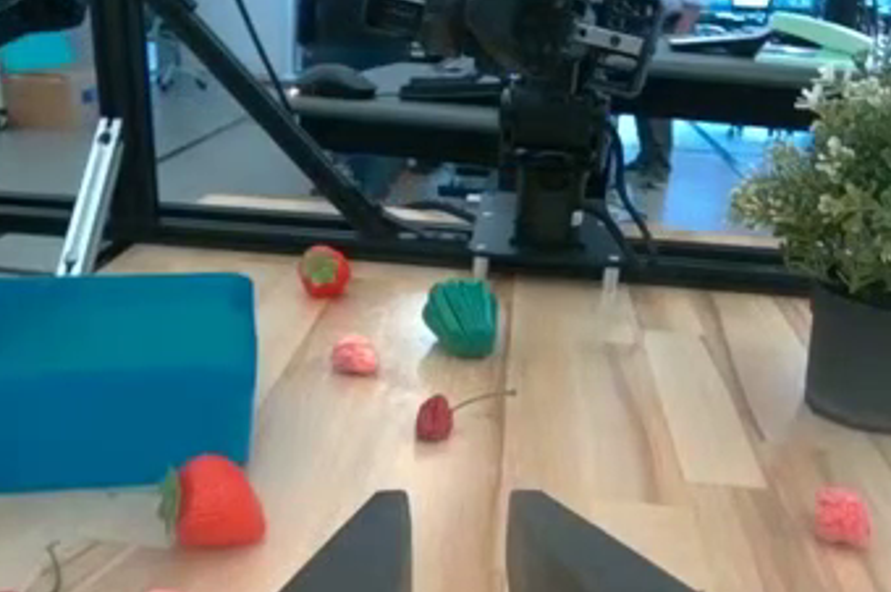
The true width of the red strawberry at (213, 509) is 40 millimeters.
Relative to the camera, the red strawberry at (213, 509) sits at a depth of 356 millimeters.
